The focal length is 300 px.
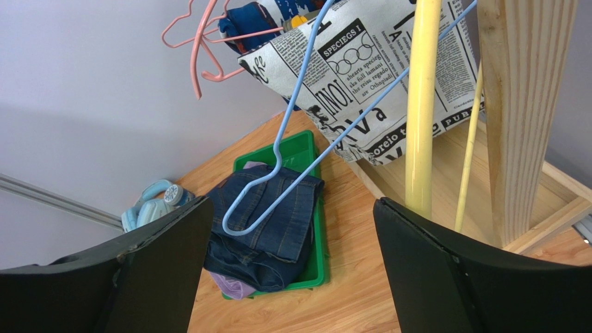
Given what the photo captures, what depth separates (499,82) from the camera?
0.554 ft

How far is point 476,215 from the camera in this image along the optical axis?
1.697 feet

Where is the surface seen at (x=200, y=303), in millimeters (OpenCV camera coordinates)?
(-229, 346, 742)

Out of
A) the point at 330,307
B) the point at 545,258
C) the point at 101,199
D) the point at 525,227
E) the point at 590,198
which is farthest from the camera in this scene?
the point at 101,199

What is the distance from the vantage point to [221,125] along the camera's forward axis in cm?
92.1

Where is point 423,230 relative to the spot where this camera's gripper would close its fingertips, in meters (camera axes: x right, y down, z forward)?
(0.042, 0.003, -0.056)

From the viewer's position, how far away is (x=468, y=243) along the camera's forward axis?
0.270 ft

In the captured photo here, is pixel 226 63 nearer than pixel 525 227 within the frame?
No

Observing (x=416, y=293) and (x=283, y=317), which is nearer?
(x=416, y=293)

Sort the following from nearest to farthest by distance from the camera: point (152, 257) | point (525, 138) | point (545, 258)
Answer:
1. point (152, 257)
2. point (525, 138)
3. point (545, 258)

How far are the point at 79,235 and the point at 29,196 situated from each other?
7.44 inches

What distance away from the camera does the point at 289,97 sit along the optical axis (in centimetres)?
37.9

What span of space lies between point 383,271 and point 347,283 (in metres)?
0.073

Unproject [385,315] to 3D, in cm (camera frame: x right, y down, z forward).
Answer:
(16.5, 26.4, 52.0)

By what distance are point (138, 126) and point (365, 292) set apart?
2.424 feet

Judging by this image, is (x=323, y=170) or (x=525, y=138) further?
(x=323, y=170)

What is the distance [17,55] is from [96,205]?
568mm

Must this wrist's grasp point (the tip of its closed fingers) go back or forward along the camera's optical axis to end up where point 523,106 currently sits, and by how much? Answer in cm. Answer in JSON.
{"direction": "forward", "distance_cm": 3.8}

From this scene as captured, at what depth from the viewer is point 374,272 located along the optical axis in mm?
565

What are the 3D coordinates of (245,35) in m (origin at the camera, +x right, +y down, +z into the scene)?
(-0.082, -0.227, 0.519)

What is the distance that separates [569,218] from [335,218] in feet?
1.265

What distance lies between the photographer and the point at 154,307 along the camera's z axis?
0.287 feet

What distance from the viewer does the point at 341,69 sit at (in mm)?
364

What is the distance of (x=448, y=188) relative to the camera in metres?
0.562

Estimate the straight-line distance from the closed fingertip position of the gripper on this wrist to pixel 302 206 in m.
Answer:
0.474

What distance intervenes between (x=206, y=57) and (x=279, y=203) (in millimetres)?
420

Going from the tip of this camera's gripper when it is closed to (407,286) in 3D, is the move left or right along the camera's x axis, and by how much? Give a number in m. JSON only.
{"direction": "right", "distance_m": 0.040}
